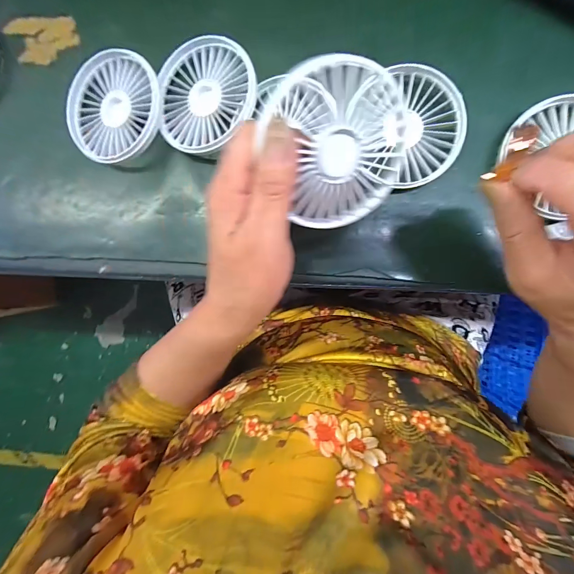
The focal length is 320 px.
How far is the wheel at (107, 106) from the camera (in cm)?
26.6
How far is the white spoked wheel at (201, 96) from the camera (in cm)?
25.7
